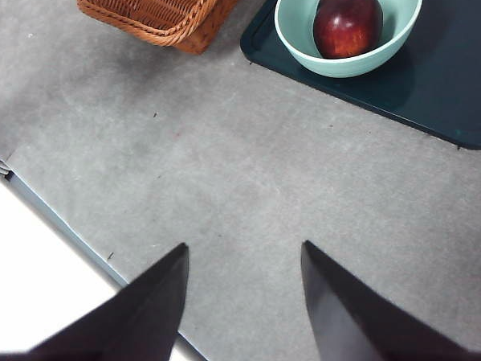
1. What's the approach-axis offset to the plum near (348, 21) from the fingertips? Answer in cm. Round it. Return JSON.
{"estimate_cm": 22}
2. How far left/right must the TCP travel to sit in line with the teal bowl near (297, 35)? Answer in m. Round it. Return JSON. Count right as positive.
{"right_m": 0.05}
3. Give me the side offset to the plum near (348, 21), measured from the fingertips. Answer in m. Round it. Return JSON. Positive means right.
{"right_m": 0.09}
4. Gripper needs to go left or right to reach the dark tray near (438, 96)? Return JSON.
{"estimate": "right"}
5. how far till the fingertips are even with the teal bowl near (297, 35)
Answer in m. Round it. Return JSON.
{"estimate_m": 0.25}
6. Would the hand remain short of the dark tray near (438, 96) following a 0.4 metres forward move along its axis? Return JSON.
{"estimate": false}
